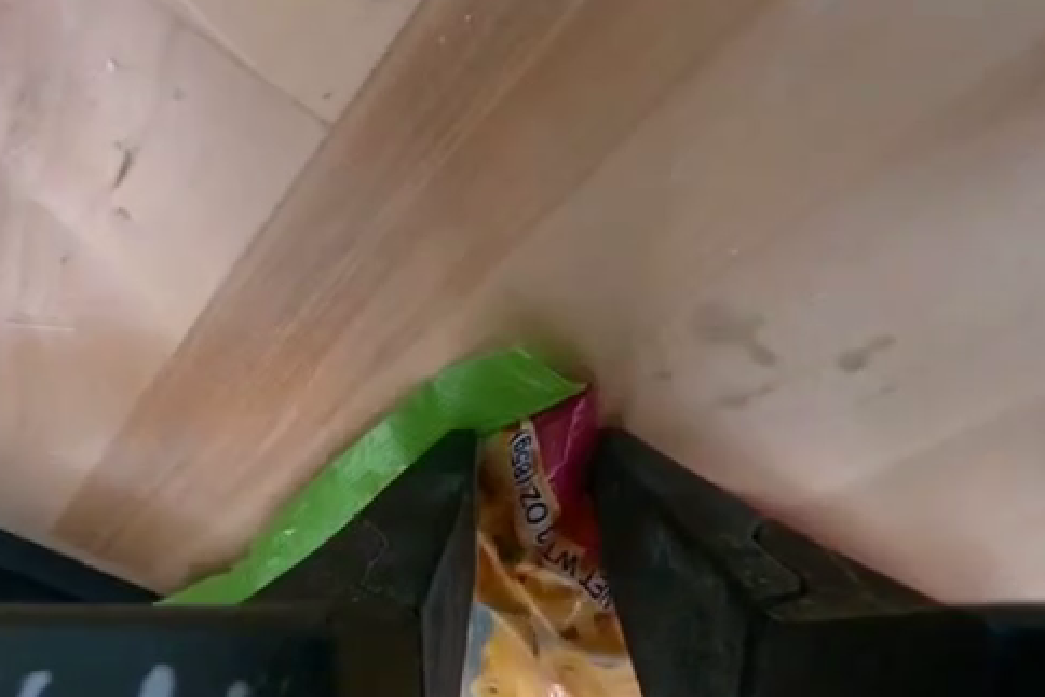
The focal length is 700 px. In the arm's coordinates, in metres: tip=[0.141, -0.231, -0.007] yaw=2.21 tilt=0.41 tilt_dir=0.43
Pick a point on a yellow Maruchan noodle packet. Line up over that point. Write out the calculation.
Yellow Maruchan noodle packet: pixel (547, 667)
Where the gripper would land: (534, 462)
Gap right in the image: about 0.003 m
Gap up in the image: about -0.021 m
Image right, in the arm's axes = (cos(yaw), sin(yaw)) = (cos(2.21), sin(2.21)) = (-0.597, 0.803)
Image up, in the arm's axes = (-sin(yaw), cos(yaw)) = (-0.803, -0.597)
Move = gap right * image right + gap up * image up = 0.003 * (-0.597, 0.803) + (-0.021) * (-0.803, -0.597) = (0.015, 0.015) m
Target = tip + move = (0.141, -0.231) + (0.015, 0.015) = (0.156, -0.216) m
Distance to move = sqrt(0.015^2 + 0.015^2) = 0.021 m
Already lined up (within 0.02 m)? 0.021 >= 0.02, so no
